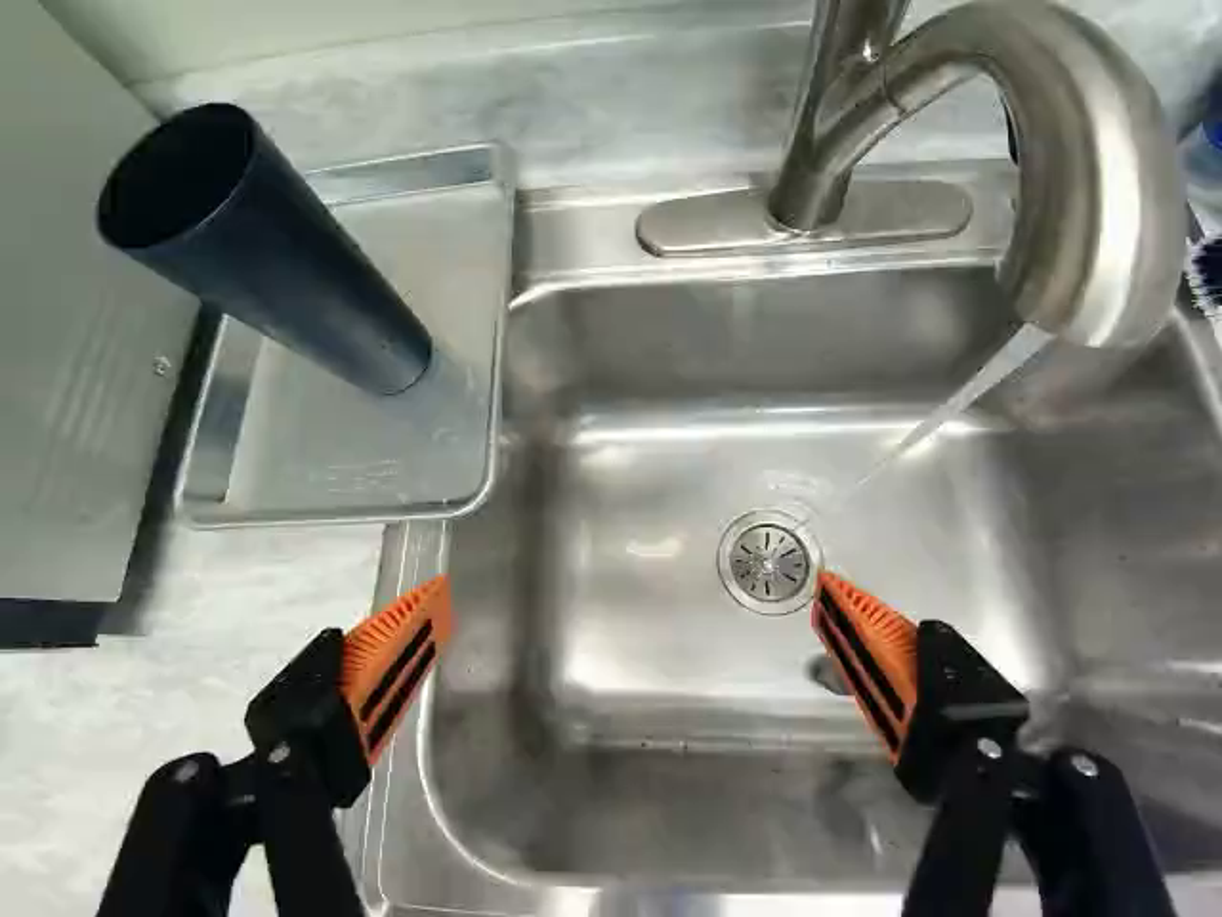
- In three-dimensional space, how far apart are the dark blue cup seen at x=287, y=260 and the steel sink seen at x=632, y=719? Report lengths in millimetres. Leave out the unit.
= 447
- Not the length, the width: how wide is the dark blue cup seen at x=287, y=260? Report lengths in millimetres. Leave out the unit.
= 78
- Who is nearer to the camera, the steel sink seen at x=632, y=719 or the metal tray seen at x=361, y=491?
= metal tray
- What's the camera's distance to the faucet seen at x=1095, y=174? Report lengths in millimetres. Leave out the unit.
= 127
